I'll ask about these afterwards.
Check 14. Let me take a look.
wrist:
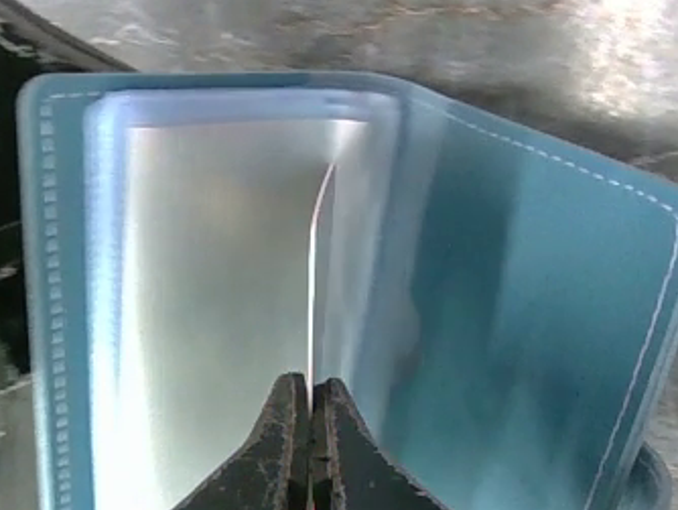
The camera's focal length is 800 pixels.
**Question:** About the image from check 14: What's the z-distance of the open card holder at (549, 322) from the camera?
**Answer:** Approximately 0.140 m

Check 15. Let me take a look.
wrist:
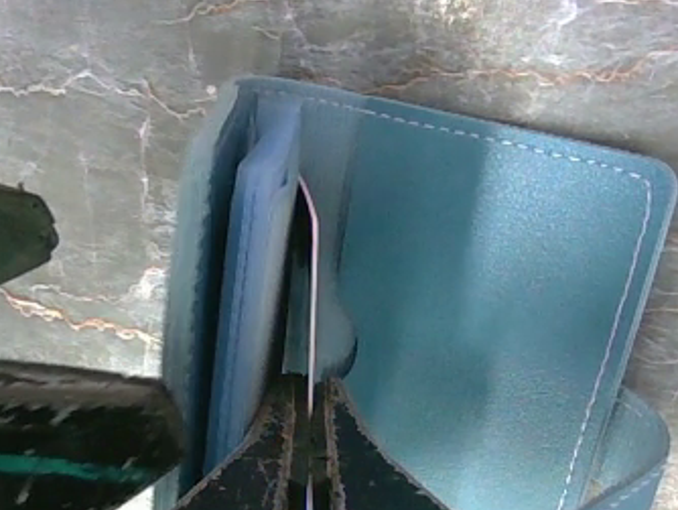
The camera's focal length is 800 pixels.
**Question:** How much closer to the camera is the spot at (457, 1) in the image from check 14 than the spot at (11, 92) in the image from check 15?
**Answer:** 0.034 m

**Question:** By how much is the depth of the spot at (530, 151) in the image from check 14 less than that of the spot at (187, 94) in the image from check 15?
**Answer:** 0.034 m

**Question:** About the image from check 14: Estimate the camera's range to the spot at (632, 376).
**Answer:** Approximately 0.127 m

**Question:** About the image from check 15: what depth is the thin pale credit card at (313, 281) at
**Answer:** Approximately 0.159 m

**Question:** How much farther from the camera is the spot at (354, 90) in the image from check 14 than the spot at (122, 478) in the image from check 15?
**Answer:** 0.064 m

